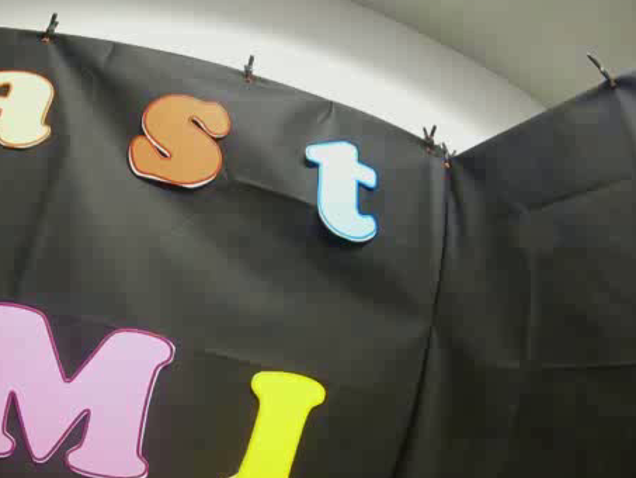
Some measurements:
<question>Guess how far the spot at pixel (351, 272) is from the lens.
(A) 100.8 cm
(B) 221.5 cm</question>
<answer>(A)</answer>
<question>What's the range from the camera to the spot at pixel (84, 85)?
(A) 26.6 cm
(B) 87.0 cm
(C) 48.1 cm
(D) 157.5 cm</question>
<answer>(B)</answer>
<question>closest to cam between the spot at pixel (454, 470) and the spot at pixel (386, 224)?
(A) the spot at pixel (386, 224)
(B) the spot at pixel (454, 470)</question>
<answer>(B)</answer>
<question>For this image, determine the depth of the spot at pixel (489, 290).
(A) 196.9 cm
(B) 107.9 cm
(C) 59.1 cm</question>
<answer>(B)</answer>
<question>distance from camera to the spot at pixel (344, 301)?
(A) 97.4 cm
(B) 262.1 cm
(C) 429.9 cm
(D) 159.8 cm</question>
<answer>(A)</answer>
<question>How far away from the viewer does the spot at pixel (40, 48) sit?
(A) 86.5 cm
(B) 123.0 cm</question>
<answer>(A)</answer>
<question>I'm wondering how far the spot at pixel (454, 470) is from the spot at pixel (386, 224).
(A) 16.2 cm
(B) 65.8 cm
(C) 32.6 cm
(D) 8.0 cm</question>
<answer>(B)</answer>
